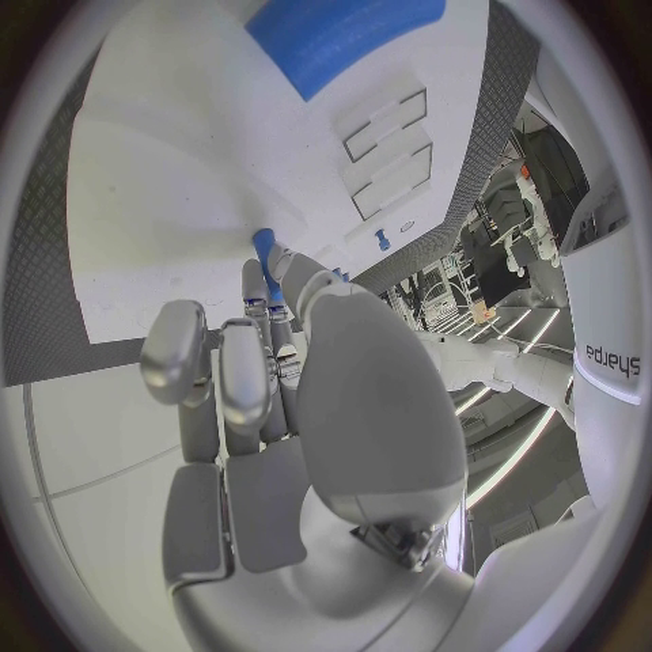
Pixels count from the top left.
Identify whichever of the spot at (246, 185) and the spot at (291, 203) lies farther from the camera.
the spot at (291, 203)
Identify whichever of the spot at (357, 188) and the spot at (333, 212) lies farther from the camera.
the spot at (333, 212)
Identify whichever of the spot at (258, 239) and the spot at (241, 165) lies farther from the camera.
the spot at (258, 239)
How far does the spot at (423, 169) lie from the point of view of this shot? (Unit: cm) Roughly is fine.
12 cm
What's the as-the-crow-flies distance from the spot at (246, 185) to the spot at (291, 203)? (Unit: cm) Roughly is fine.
4 cm
